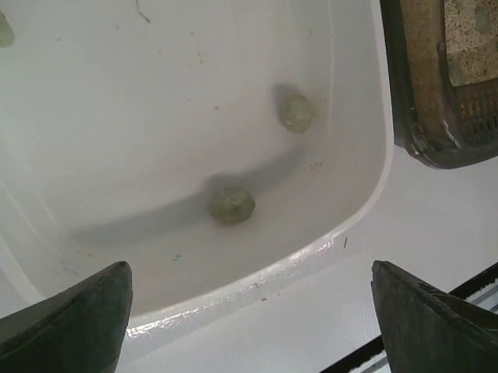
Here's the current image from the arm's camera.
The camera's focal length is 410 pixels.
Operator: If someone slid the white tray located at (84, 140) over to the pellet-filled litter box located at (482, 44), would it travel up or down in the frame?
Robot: up
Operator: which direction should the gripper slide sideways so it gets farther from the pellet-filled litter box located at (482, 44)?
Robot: left
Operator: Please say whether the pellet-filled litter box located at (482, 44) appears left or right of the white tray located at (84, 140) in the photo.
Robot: right
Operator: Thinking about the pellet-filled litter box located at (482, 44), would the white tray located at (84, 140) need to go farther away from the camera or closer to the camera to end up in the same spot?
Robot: farther
